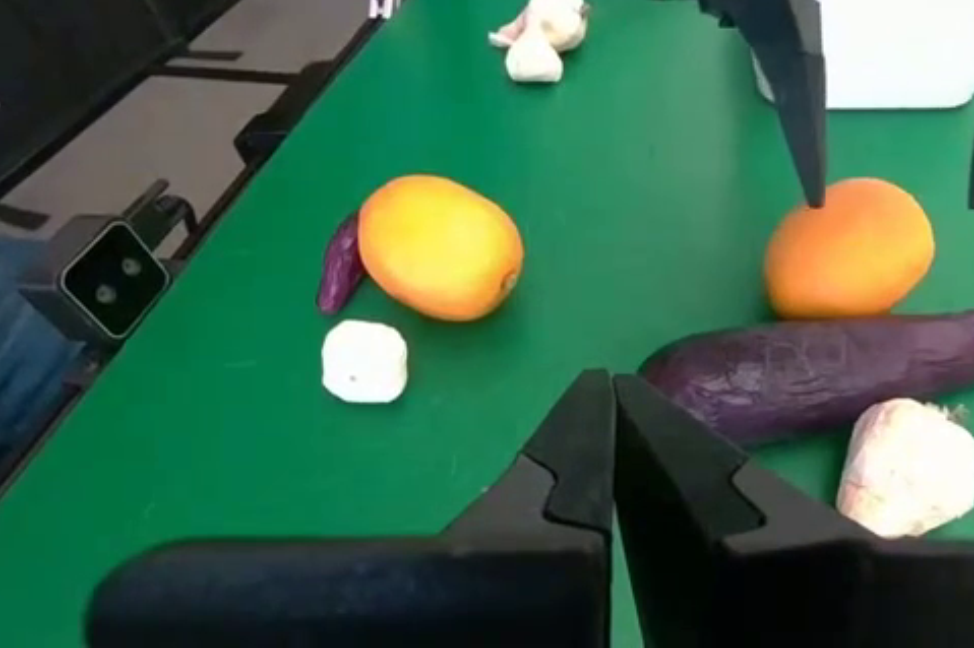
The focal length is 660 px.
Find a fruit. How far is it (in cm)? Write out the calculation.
Location: (848, 248)
Endpoints: (767, 247), (934, 247)
Span in the image = 934 - 767 = 167 px
Physical span: about 6.4 cm
Depth = focal length * physical span / span in the image = 660 * 6.4 / 167 = 25.3 cm
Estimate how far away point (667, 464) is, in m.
0.074
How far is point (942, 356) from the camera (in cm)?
23.8
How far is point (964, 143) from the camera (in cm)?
35.8
